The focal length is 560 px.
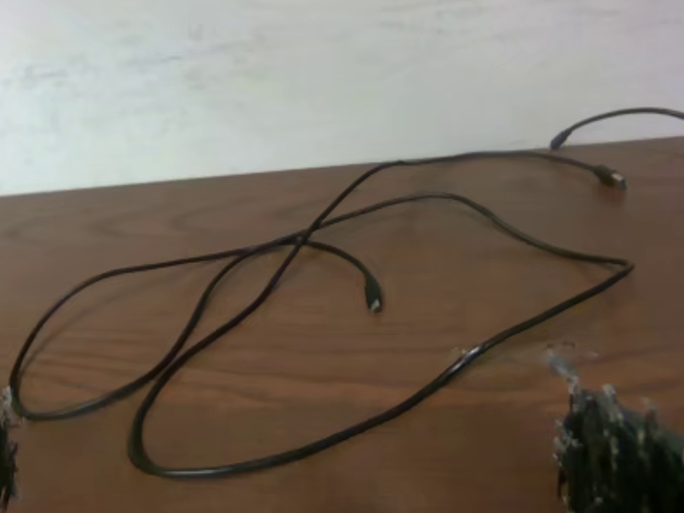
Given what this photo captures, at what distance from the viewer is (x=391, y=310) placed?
402 mm

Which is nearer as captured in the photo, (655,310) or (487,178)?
(655,310)

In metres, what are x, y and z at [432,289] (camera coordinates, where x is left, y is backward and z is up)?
(-0.064, -0.418, -0.024)

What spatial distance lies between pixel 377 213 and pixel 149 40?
29.9cm

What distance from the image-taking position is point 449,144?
602 mm

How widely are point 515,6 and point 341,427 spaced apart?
0.418 meters

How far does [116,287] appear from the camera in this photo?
46.1 centimetres

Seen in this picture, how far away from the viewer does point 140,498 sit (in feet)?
0.933

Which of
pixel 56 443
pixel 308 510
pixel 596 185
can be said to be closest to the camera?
pixel 308 510

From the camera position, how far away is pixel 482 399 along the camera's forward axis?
32.5cm

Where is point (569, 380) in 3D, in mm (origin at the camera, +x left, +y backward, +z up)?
(-125, -332, -69)

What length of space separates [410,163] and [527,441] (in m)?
0.364

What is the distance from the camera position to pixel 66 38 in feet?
1.844

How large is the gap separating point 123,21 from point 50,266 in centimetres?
26.3

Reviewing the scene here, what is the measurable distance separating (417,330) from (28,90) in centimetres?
51.6

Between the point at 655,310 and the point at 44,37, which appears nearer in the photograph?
the point at 655,310

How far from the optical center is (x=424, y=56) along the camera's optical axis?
557 millimetres

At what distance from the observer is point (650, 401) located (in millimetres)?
315

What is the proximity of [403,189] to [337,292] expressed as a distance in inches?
6.90

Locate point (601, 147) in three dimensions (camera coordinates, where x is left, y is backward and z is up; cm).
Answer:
(-25.4, -58.9, 10.8)

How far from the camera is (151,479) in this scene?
295 millimetres

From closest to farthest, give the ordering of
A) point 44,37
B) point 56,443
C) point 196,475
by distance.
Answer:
point 196,475, point 56,443, point 44,37
